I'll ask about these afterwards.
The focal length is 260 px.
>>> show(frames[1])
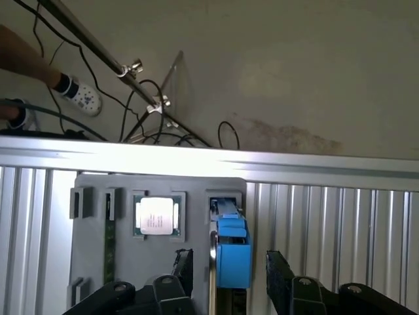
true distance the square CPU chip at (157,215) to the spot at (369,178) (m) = 0.26
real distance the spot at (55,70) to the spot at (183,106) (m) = 0.55
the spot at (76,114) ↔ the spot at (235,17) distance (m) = 0.88
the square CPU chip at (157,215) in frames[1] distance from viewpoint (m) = 0.29
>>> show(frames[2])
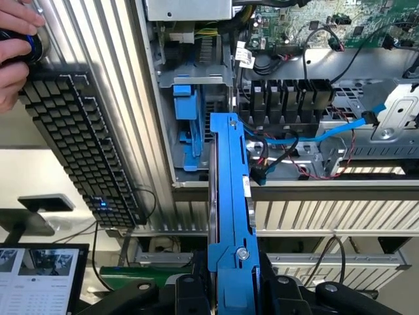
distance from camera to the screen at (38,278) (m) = 0.83
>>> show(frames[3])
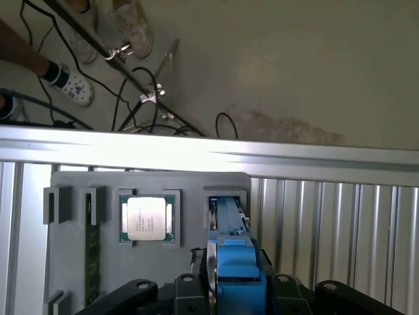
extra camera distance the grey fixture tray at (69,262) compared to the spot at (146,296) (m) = 0.16
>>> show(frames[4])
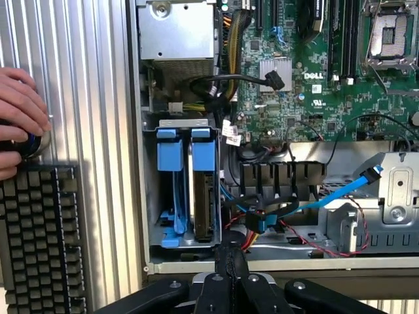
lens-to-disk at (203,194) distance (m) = 0.25
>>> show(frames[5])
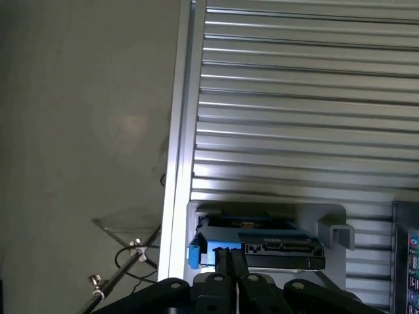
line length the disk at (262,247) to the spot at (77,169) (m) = 1.25
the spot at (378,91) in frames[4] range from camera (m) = 0.36
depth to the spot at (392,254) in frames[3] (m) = 0.27
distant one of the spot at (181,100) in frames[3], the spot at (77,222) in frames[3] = spot at (181,100) in frames[3]
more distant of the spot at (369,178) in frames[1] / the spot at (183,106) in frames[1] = spot at (183,106) in frames[1]
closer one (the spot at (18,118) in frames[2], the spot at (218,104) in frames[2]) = spot at (218,104) in frames[2]
